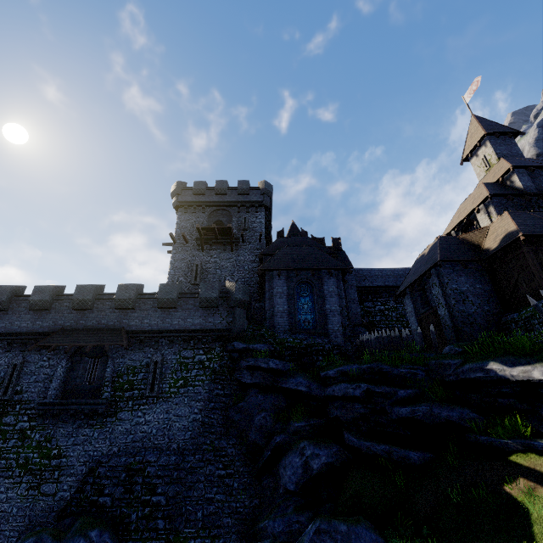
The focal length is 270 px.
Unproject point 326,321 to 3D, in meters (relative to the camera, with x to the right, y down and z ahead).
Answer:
(3.97, 3.66, 19.70)

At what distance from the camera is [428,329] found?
65.6 ft

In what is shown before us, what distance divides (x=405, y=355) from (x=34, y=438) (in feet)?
73.6

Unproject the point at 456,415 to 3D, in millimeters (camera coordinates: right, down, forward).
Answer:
(7418, 5781, 10914)

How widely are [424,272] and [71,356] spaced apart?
2556cm

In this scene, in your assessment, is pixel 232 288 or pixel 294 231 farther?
pixel 294 231

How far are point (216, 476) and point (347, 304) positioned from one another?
17.6m

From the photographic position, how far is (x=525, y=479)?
8594mm

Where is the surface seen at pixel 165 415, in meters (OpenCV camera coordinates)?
(-6.64, 9.05, 17.08)

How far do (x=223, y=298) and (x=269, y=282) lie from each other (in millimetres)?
3687

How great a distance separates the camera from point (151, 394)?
1744 centimetres

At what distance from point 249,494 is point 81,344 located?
13.8 m

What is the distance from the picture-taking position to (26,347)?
18.7 m

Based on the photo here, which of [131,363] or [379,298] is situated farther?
[379,298]

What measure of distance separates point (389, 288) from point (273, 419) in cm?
2424

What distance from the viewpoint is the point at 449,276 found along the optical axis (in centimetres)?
1811

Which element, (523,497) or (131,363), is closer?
(523,497)

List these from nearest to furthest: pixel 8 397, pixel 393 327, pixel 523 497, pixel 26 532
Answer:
pixel 523 497, pixel 26 532, pixel 8 397, pixel 393 327

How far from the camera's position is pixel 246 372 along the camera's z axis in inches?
674

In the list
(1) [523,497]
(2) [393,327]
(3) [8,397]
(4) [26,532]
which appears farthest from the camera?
(2) [393,327]

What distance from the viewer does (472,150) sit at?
3094 cm

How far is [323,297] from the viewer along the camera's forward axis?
67.4ft

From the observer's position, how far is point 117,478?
1533 cm
